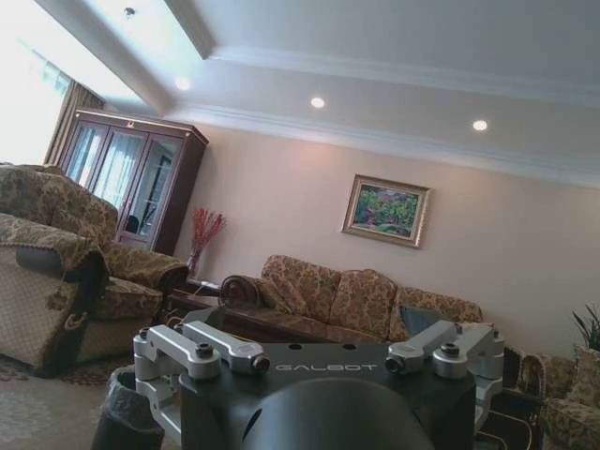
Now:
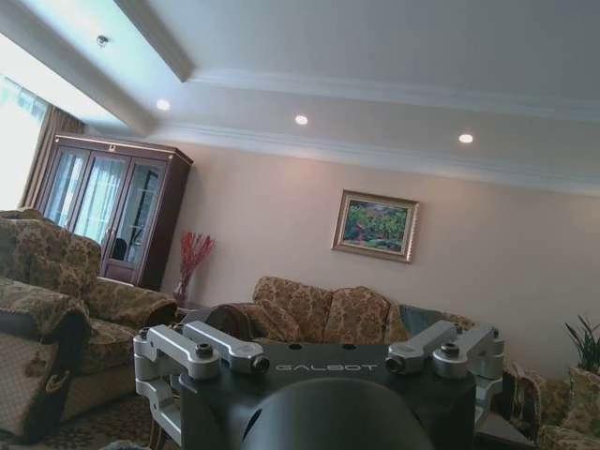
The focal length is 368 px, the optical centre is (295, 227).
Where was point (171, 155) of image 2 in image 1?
[187, 132]
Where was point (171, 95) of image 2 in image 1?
[190, 73]
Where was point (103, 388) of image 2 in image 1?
[116, 338]
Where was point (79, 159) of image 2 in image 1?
[98, 134]
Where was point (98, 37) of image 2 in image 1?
[126, 9]
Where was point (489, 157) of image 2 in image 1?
[502, 147]
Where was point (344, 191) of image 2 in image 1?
[356, 176]
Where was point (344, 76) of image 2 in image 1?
[362, 56]
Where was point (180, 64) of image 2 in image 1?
[202, 40]
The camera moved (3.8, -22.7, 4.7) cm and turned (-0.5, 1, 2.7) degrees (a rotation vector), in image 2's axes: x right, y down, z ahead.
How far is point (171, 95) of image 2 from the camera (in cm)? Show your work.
In image 1: (190, 73)
Lens distortion: small
Corrected for the turn = (190, 73) rotated by (0.5, -1, -2.7) degrees = (175, 74)
Shift in y = 74 − 95 = -21 px
Pixels from centre = 74 − 227 = -153 px
Depth = (focal length × move down − pixels from centre × move ahead) / shift = (368 × (-22.7) − (-153) × 4.7) / (-21) = (-8353.6 − (-719.1)) / (-21) = -7634.5 / (-21) = 363.5 cm
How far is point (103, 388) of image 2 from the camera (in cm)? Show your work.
In image 1: (116, 338)
Lens distortion: small
Corrected for the turn = (116, 338) rotated by (0.5, -1, -2.7) degrees = (114, 344)
Shift in y = 344 − 388 = -44 px
Pixels from centre = 344 − 227 = 117 px
Depth = (focal length × move down − pixels from centre × move ahead) / shift = (368 × (-22.7) − 117 × 4.7) / (-44) = (-8353.6 − 549.9) / (-44) = -8903.5 / (-44) = 202.4 cm
